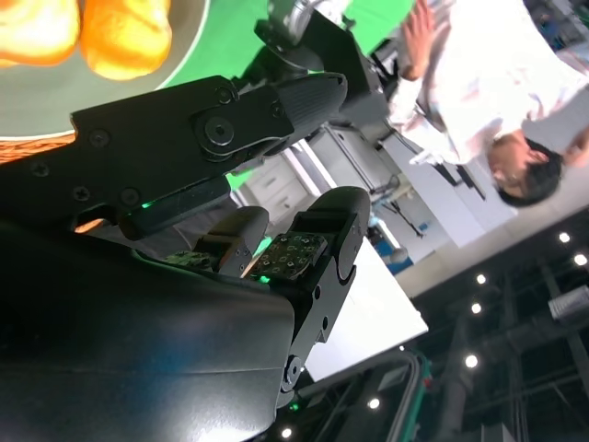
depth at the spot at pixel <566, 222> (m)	5.1
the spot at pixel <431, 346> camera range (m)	5.2
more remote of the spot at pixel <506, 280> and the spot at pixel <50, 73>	spot at pixel <506, 280>
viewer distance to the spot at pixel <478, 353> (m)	4.4
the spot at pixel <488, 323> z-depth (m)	4.8
